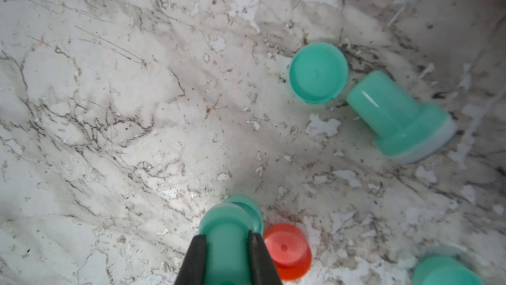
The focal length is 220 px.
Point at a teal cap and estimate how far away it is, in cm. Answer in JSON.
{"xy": [318, 70], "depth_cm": 10.8}
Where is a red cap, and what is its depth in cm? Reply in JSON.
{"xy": [285, 240], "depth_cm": 11.9}
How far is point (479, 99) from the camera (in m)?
0.10
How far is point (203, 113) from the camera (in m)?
0.12
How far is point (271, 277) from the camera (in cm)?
7.0
